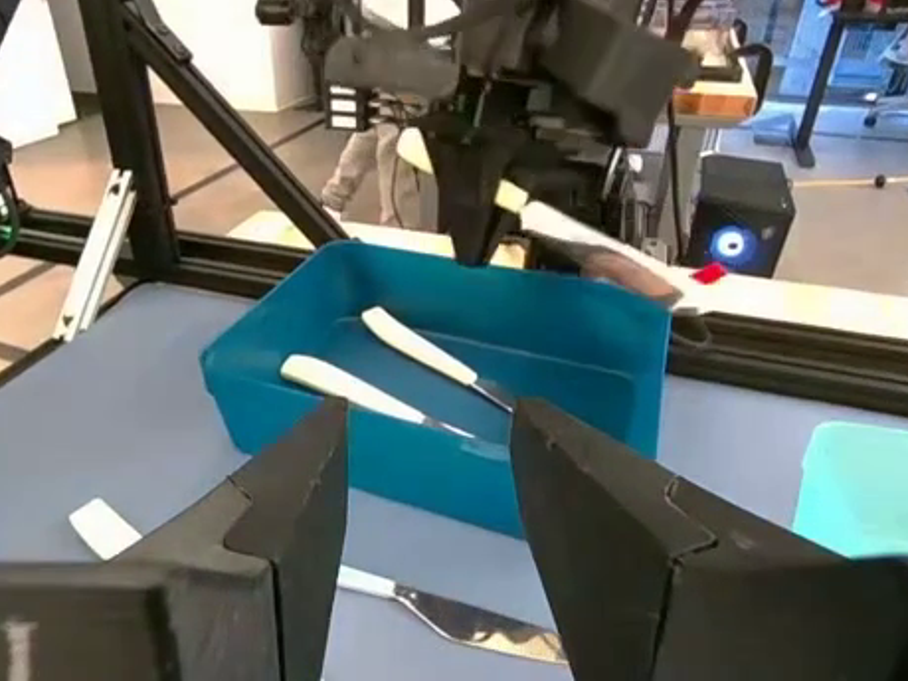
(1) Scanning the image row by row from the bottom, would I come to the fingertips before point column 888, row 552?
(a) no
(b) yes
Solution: (a)
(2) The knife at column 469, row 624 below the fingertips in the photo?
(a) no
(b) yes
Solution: (b)
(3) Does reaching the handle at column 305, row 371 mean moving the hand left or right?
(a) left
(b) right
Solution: (a)
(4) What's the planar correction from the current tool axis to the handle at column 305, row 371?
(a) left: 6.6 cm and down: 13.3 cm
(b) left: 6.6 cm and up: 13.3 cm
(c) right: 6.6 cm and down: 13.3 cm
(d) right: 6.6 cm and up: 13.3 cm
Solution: (a)
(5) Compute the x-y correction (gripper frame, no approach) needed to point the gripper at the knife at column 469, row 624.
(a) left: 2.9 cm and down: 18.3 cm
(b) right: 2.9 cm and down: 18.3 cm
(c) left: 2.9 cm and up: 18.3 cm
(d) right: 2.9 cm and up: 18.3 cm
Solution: (b)
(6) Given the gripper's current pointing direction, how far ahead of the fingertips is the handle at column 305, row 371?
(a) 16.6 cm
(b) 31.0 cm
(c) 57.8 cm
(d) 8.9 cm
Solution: (b)
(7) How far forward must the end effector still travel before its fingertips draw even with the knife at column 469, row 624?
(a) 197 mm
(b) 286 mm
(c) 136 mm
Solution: (c)
